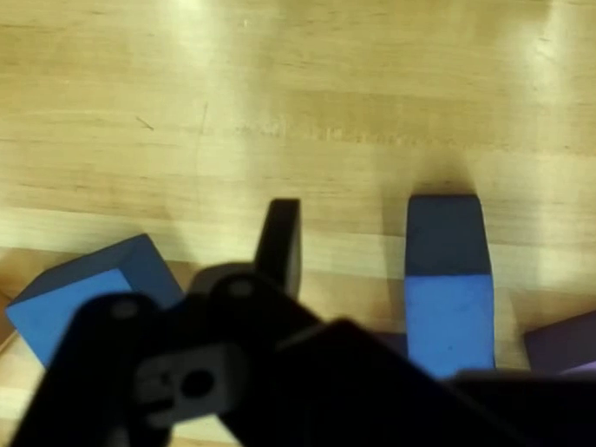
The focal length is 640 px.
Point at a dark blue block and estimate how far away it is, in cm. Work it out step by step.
Location: (449, 281)
Opposite edges: (404, 287), (492, 285)
Span in pixels = √((492 - 404)² + (287 - 285)²) = 88 px
True span ≈ 3.6 cm
Distance = focal length · true span / span in pixels = 640 · 3.6 / 88 = 26.2 cm
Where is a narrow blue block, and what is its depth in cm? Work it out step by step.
Location: (121, 268)
Opposite edges: (18, 331), (163, 262)
Span in pixels = √((163 - 18)² + (331 - 262)²) = 161 px
True span ≈ 8.5 cm
Distance = focal length · true span / span in pixels = 640 · 8.5 / 161 = 33.8 cm
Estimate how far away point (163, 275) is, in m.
0.36
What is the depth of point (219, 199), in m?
0.35
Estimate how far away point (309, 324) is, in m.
0.10
